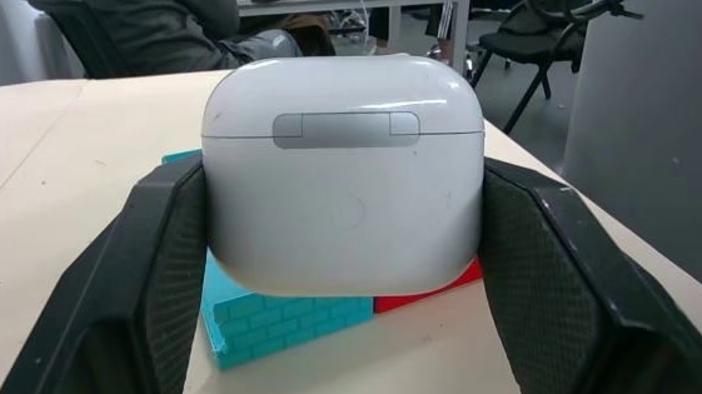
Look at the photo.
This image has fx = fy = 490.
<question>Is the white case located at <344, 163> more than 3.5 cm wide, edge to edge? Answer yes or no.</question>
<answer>Yes</answer>
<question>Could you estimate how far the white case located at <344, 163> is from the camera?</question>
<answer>3.4 in</answer>
